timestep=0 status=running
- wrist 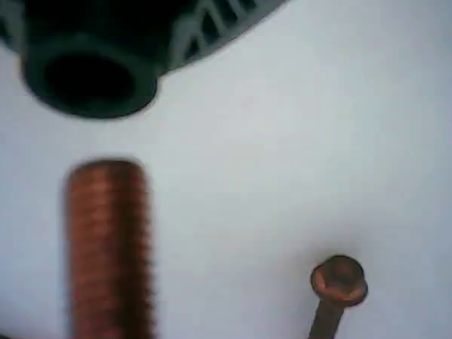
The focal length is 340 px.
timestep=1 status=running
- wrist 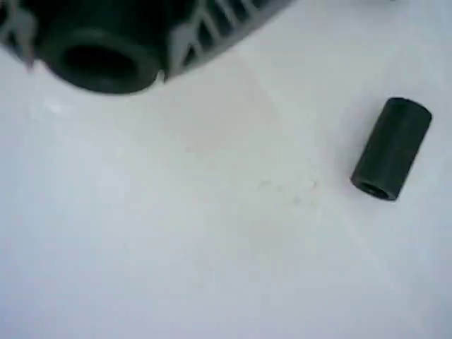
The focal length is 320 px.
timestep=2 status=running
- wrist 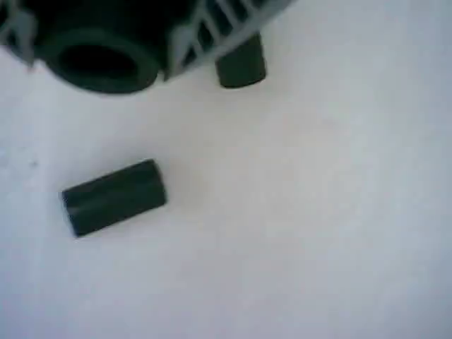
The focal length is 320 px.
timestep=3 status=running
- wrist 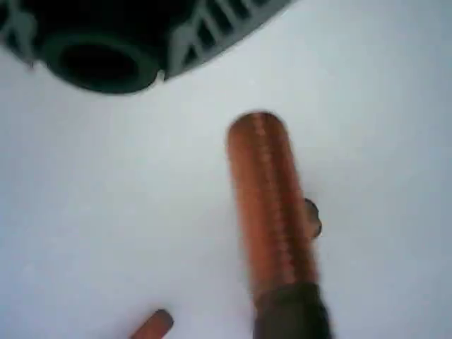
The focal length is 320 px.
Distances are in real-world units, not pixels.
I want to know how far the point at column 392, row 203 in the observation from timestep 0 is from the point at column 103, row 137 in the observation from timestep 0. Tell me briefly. 21.8 cm
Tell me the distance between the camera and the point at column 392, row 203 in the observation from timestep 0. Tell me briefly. That's 23.9 cm.
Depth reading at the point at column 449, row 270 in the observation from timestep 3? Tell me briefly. 21.5 cm.
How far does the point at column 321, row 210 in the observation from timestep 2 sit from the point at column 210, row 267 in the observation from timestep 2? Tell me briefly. Straight line: 9.9 cm.
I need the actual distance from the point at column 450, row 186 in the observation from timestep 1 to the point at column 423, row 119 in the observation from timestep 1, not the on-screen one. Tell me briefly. That's roughly 4.5 cm.
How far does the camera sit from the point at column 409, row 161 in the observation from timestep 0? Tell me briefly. Roughly 24.0 cm.
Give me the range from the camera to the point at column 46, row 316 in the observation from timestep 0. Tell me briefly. Its depth is about 21.4 cm.
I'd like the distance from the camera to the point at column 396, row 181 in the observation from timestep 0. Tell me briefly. Somewhere near 24.0 cm.
